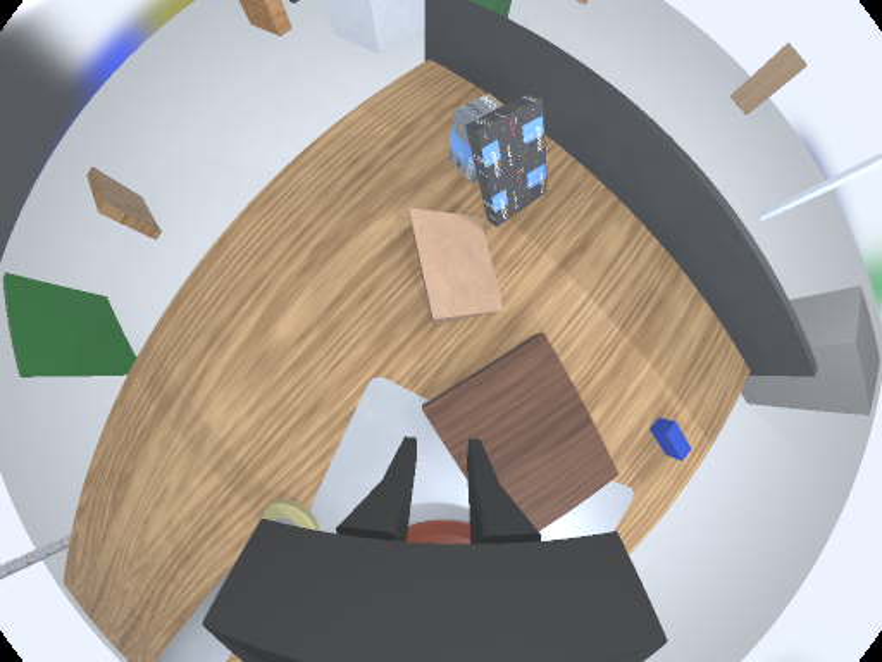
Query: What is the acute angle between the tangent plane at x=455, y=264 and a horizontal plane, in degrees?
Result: 36
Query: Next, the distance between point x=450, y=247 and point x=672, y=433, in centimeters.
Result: 41.3
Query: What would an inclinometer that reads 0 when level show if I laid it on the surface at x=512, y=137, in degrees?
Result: 63
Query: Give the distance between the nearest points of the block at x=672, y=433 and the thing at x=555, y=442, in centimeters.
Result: 9.2
